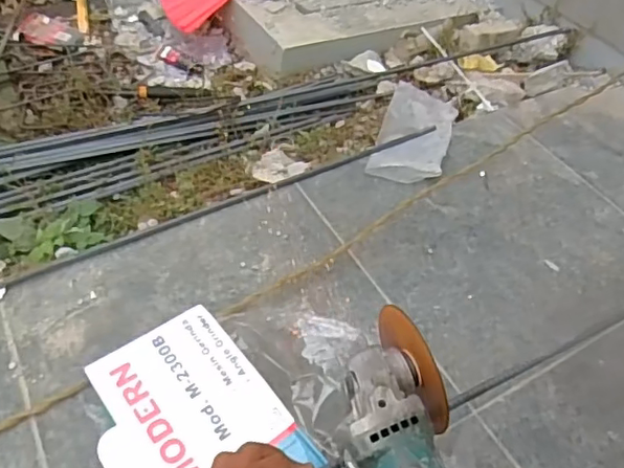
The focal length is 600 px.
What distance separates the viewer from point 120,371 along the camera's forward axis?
523 mm

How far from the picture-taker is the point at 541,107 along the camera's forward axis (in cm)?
100.2

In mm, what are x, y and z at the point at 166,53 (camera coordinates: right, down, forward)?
(-278, -346, 1143)

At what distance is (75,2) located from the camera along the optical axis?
3.944 ft

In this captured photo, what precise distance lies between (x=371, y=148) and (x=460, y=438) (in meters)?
0.466

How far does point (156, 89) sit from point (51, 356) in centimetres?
52.0

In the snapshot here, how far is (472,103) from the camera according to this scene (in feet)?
3.343

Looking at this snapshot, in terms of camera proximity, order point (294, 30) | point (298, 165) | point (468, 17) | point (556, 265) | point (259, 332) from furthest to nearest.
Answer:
point (468, 17), point (294, 30), point (298, 165), point (556, 265), point (259, 332)

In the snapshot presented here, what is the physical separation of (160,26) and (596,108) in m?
0.841

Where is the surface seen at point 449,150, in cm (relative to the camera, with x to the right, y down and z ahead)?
(21.3, -13.0, 92.6)

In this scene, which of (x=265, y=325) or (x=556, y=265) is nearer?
(x=265, y=325)

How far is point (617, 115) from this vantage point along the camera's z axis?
3.334ft

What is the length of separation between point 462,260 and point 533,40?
58.9cm

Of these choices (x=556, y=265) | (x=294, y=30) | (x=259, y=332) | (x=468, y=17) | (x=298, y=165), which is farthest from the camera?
(x=468, y=17)

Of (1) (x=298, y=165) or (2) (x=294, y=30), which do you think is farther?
(2) (x=294, y=30)

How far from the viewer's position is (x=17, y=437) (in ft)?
1.951

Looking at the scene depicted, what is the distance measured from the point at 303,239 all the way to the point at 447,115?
1.176ft

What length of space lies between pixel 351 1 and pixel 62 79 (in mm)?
562

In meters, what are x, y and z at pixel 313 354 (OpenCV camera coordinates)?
(0.002, 0.130, 0.665)

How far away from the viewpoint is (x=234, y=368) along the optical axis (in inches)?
21.23

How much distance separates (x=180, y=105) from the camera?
3.334 ft

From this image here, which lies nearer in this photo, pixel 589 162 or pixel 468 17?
pixel 589 162

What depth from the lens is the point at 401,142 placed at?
90.2cm
